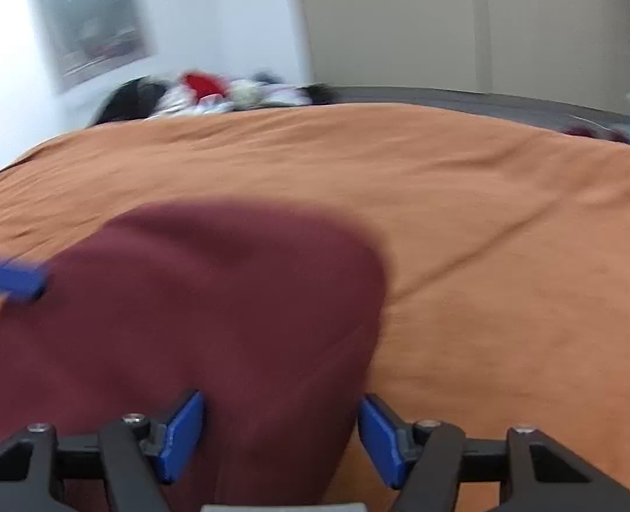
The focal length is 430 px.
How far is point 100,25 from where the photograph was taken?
2.17m

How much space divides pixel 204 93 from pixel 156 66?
548 millimetres

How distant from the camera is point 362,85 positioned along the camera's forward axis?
3.05m

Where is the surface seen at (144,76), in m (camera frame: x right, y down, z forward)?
(-1.108, -1.225, 2.591)

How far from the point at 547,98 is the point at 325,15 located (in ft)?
5.38

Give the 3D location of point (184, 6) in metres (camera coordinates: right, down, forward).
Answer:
(-0.927, -1.895, 2.781)

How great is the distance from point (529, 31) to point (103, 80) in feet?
8.79

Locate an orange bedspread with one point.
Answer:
(493, 231)

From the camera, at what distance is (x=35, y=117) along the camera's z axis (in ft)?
6.27

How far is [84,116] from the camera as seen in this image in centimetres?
221.8

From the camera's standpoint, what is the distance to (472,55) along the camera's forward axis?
2581 millimetres

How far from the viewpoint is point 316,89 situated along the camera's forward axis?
301.3 centimetres

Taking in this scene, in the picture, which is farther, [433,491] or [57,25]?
[57,25]

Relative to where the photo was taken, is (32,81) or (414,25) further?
(414,25)

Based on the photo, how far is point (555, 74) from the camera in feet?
7.82

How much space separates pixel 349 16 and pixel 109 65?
1647 mm

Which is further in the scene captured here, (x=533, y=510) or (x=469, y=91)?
(x=469, y=91)

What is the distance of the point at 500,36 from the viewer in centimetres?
241.7
